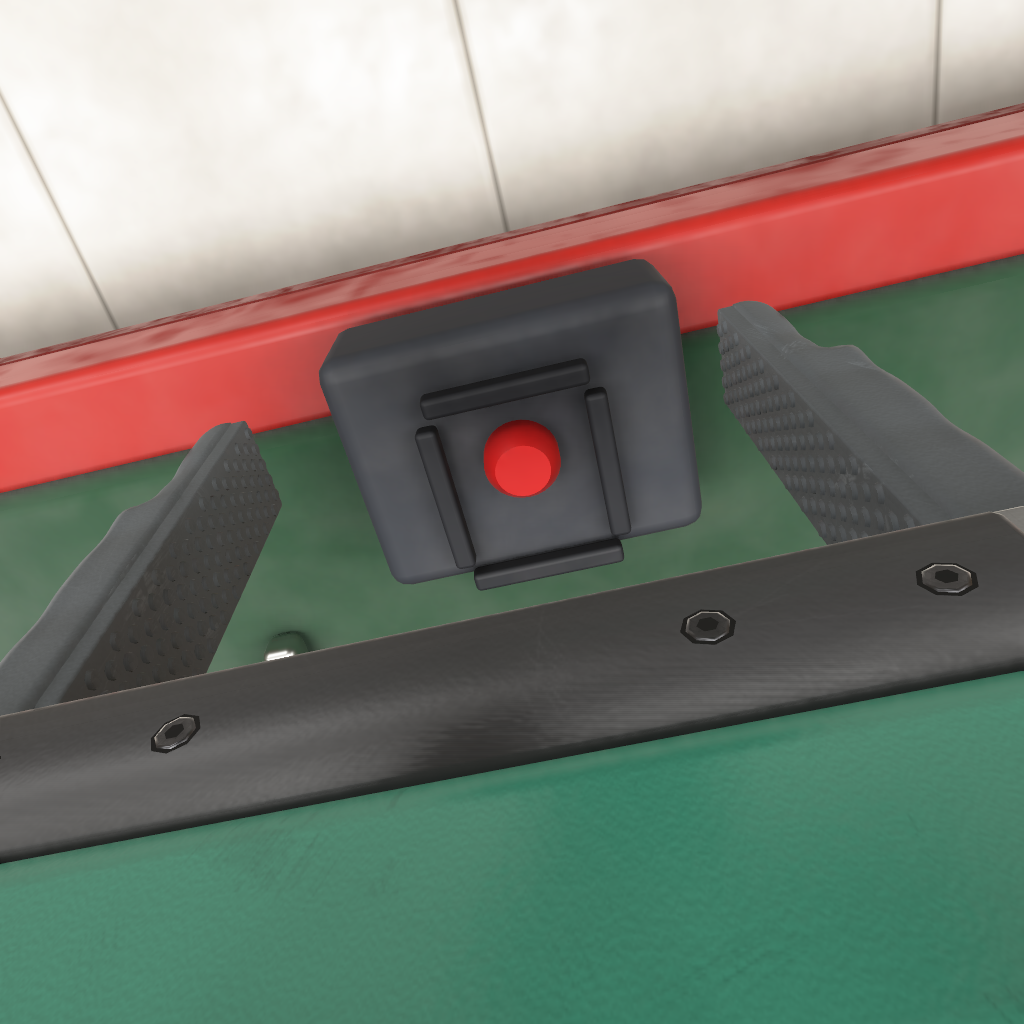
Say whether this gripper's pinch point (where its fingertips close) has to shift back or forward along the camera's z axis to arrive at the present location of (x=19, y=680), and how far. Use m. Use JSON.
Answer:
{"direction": "back", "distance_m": 0.078}

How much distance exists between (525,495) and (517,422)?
2.6 cm

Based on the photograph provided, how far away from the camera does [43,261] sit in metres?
1.108

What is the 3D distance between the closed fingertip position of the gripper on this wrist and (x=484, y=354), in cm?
9.1

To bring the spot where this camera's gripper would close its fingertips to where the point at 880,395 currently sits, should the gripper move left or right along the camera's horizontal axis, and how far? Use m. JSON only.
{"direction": "right", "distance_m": 0.063}

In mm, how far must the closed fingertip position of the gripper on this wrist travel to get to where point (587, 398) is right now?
94

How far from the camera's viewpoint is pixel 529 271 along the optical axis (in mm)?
315

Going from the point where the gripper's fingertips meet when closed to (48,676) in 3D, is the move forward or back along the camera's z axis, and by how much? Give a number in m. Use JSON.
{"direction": "back", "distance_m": 0.078}

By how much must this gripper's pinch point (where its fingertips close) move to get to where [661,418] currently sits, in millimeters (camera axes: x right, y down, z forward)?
(60, -10, 99)

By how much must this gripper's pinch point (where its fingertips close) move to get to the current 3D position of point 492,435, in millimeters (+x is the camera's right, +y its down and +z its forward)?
(-1, -4, 97)

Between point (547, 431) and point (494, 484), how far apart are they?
2.7 cm

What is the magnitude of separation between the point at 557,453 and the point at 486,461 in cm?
2.6

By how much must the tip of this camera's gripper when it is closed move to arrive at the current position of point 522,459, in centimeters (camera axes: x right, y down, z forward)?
(1.0, 0.5, 9.0)

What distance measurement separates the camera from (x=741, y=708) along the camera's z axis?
0.060 m

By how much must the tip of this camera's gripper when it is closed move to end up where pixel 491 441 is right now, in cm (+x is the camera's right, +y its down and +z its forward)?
(-0.2, -0.2, 9.4)

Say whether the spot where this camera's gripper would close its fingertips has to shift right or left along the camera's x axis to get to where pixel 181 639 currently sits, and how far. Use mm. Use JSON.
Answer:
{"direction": "left", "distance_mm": 51}

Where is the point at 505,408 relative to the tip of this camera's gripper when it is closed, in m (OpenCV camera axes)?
(0.004, -0.014, 0.095)

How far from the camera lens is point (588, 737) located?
0.201 feet

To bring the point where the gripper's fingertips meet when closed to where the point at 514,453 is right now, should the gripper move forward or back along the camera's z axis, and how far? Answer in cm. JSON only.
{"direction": "forward", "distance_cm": 8.9}

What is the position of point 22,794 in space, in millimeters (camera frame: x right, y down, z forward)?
(-45, 26, 71)
